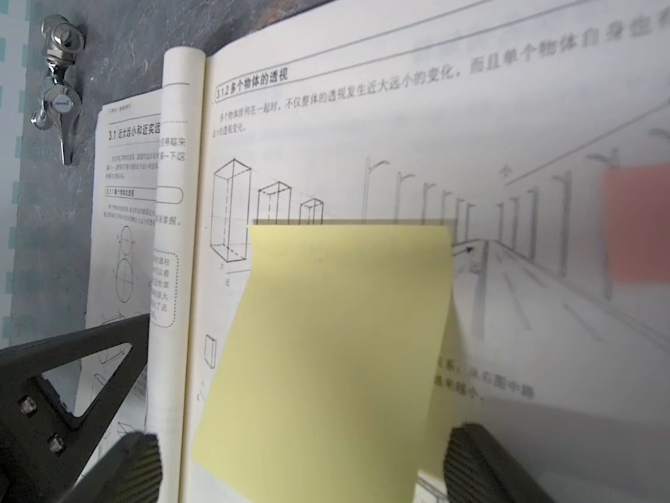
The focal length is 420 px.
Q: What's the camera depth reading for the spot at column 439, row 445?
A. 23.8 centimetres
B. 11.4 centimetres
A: B
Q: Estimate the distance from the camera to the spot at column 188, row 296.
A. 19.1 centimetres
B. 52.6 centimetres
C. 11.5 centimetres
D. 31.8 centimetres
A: A
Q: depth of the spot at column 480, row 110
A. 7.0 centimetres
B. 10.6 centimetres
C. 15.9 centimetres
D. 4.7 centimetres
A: B
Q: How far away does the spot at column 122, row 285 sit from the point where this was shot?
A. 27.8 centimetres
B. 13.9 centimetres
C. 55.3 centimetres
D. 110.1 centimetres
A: A
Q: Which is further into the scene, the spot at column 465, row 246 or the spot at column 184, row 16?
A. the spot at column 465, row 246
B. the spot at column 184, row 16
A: B
